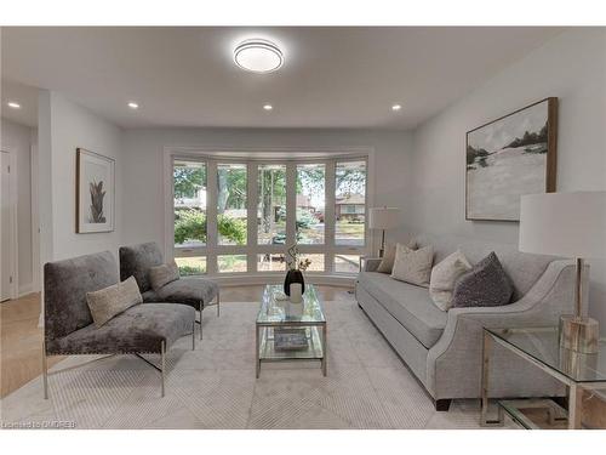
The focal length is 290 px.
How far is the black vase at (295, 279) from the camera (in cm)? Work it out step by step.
Endpoints: (289, 269), (289, 296)
True span ≈ 24.7 cm
Span in pixels = 296 - 269 = 27 px
Distance = focal length · true span / span in pixels = 290 · 24.7 / 27 = 265.3 cm
